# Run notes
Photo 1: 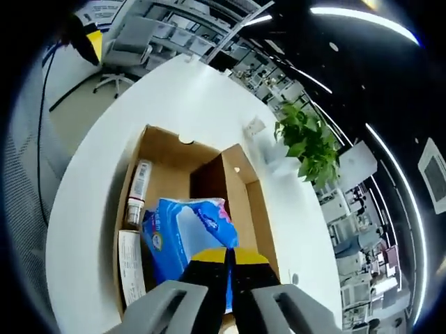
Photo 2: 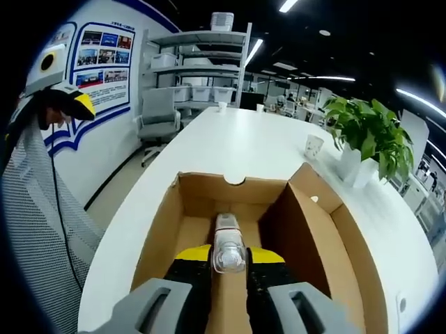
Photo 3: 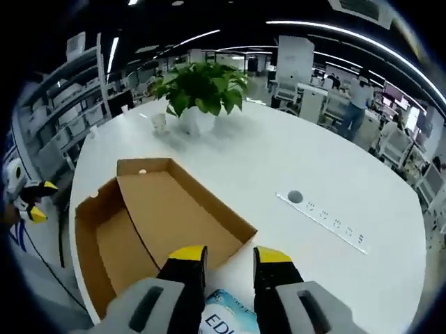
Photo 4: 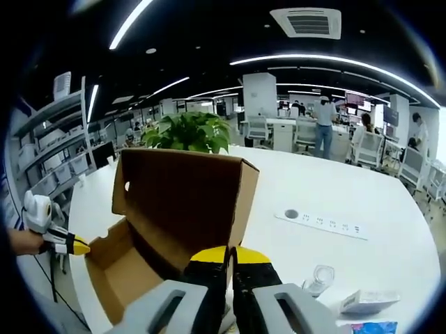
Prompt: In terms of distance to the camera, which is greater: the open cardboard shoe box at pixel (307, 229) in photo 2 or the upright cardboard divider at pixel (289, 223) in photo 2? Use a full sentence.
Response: For the open cardboard shoe box at pixel (307, 229) in photo 2 versus the upright cardboard divider at pixel (289, 223) in photo 2, the deeper object is the upright cardboard divider.

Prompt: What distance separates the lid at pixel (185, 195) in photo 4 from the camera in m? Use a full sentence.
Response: The lid at pixel (185, 195) in photo 4 lies at roughly 0.185 m from the camera.

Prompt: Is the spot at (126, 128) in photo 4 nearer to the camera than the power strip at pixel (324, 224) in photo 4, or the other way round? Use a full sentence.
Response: Of the two, the power strip at pixel (324, 224) in photo 4 and the spot at (126, 128) in photo 4, the one nearest the camera is the power strip at pixel (324, 224) in photo 4.

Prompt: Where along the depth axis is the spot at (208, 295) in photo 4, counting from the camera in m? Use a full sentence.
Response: The spot at (208, 295) in photo 4 lies at roughly 0.051 m from the camera.

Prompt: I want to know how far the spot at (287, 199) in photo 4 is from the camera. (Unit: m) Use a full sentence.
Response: The spot at (287, 199) in photo 4 sits 0.456 m from the camera.

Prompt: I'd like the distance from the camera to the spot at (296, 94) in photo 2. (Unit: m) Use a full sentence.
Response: From the lens, the spot at (296, 94) in photo 2 is about 5.109 m away.

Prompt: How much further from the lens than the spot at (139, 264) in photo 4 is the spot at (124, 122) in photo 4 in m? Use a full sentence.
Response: Compared with the spot at (139, 264) in photo 4, the spot at (124, 122) in photo 4 is farther from the lens by 4.475 m.

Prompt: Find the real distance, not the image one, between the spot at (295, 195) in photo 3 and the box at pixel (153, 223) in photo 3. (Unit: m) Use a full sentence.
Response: Measured in 3D, the distance from the spot at (295, 195) in photo 3 to the box at pixel (153, 223) in photo 3 is 0.318 m.

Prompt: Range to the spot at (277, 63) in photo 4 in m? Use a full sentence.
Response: The photo places the spot at (277, 63) in photo 4 at a depth of 3.684 m.

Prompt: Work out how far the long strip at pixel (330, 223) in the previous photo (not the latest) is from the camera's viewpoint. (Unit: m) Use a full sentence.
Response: In camera coordinates, the long strip at pixel (330, 223) in the previous photo (not the latest) has a depth of 0.276 m.

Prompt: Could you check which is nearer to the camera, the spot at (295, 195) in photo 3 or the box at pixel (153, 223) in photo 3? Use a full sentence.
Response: Checking the spot at (295, 195) in photo 3 against the box at pixel (153, 223) in photo 3, the one with less depth is the box at pixel (153, 223) in photo 3.

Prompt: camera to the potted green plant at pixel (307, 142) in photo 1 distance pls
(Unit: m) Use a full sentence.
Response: The camera is separated from the potted green plant at pixel (307, 142) in photo 1 by 0.456 m.

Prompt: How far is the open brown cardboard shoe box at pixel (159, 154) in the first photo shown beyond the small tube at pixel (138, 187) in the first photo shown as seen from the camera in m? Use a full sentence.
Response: The open brown cardboard shoe box at pixel (159, 154) in the first photo shown is farther from the camera than the small tube at pixel (138, 187) in the first photo shown by 0.055 m.

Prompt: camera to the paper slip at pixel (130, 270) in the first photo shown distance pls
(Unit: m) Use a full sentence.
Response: Relative to the camera, the paper slip at pixel (130, 270) in the first photo shown sits at a depth of 0.109 m.

